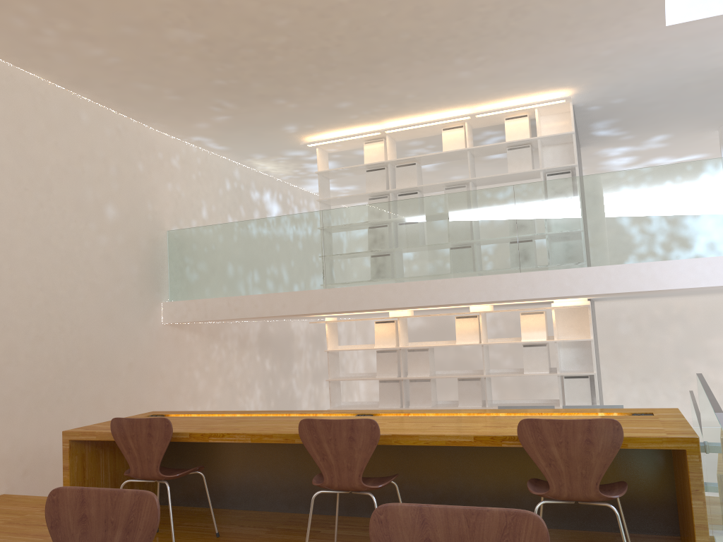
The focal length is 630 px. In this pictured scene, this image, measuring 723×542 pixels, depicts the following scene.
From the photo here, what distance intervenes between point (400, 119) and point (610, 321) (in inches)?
208

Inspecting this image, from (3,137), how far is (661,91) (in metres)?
6.11

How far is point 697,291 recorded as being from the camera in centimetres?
584

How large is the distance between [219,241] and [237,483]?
309cm

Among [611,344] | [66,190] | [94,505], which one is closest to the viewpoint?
[94,505]

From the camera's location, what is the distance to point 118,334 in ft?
19.4

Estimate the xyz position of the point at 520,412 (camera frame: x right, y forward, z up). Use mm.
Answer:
(819, 3223, -729)

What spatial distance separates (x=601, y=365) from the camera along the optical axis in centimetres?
990

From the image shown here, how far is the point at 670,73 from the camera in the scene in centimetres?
592

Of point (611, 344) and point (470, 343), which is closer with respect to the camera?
point (470, 343)

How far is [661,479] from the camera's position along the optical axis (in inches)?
120

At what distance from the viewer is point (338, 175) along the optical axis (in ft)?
24.4

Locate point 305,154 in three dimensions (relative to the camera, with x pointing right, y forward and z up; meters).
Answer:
(-0.71, 7.97, 1.48)

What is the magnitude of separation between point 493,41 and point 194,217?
3860mm

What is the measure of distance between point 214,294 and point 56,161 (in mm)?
1927

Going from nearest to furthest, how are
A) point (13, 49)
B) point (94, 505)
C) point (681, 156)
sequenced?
point (94, 505) → point (13, 49) → point (681, 156)

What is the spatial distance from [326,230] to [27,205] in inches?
101

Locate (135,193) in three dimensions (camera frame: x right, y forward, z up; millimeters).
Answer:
(-2275, 6295, 777)

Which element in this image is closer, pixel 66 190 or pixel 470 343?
pixel 66 190

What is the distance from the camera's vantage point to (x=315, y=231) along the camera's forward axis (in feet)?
19.8

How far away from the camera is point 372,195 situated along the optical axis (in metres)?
7.08

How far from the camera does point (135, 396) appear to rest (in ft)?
19.9
